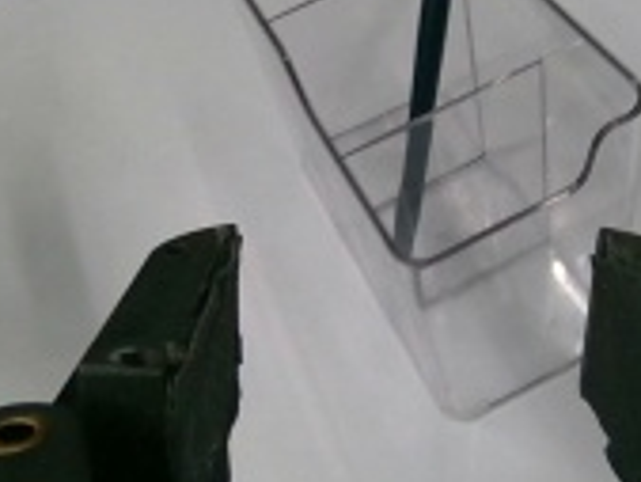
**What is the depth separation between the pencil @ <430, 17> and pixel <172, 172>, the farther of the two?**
around 11.0 cm

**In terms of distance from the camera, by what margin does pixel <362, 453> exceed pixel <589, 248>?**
around 5.0 cm

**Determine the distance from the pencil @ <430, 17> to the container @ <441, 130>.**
around 3.6 cm

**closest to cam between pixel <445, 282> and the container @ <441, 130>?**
pixel <445, 282>

